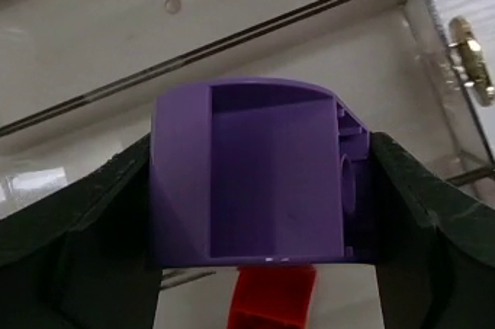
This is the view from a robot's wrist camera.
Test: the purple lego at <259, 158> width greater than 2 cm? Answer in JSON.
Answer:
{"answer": true}
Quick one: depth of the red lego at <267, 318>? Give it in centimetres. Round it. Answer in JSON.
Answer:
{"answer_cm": 23}
